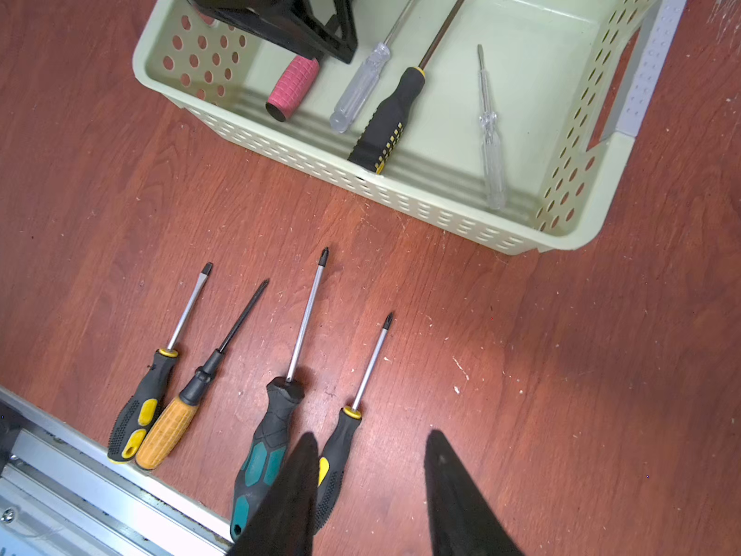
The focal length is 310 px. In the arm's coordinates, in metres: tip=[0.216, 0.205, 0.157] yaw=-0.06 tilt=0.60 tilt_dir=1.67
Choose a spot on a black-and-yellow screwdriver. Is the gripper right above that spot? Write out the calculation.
Black-and-yellow screwdriver: at (375, 145)
Where the gripper would land: (399, 370)
Error right in the image ≈ -0.017 m
Error up in the image ≈ 0.158 m
Image right, in the arm's axes = (cos(yaw), sin(yaw)) = (cos(-0.06), sin(-0.06)) = (0.998, -0.060)
Image up, in the arm's axes = (-sin(yaw), cos(yaw)) = (0.060, 0.998)
Move = error right · image right + error up · image up = -0.017 · (0.998, -0.060) + 0.158 · (0.060, 0.998) = (-0.007, 0.159) m
Target = tip + move = (0.216, 0.205) + (-0.007, 0.159) = (0.209, 0.364) m
Length of the move = √((-0.007)² + 0.159²) = 0.159 m
Lined up (within 0.02 m)? 0.159 ≥ 0.02, so no
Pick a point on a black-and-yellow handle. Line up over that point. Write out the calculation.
Black-and-yellow handle: at (335, 454)
Where the gripper would land: (399, 370)
Error right in the image ≈ -0.046 m
Error up in the image ≈ -0.054 m
Image right, in the arm's axes = (cos(yaw), sin(yaw)) = (cos(-0.06), sin(-0.06)) = (0.998, -0.060)
Image up, in the arm's axes = (-sin(yaw), cos(yaw)) = (0.060, 0.998)
Move = error right · image right + error up · image up = -0.046 · (0.998, -0.060) + (-0.054) · (0.060, 0.998) = (-0.049, -0.051) m
Target = tip + move = (0.216, 0.205) + (-0.049, -0.051) = (0.167, 0.154) m
Length of the move = √((-0.049)² + (-0.051)²) = 0.071 m
Lined up before moving (within 0.02 m)? 0.071 ≥ 0.02, so no
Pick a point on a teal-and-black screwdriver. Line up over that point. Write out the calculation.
Teal-and-black screwdriver: at (261, 466)
Where the gripper would land: (399, 370)
Error right in the image ≈ -0.097 m
Error up in the image ≈ -0.060 m
Image right, in the arm's axes = (cos(yaw), sin(yaw)) = (cos(-0.06), sin(-0.06)) = (0.998, -0.060)
Image up, in the arm's axes = (-sin(yaw), cos(yaw)) = (0.060, 0.998)
Move = error right · image right + error up · image up = -0.097 · (0.998, -0.060) + (-0.060) · (0.060, 0.998) = (-0.100, -0.054) m
Target = tip + move = (0.216, 0.205) + (-0.100, -0.054) = (0.116, 0.151) m
Length of the move = √((-0.100)² + (-0.054)²) = 0.114 m
Lined up before moving (within 0.02 m)? 0.114 ≥ 0.02, so no
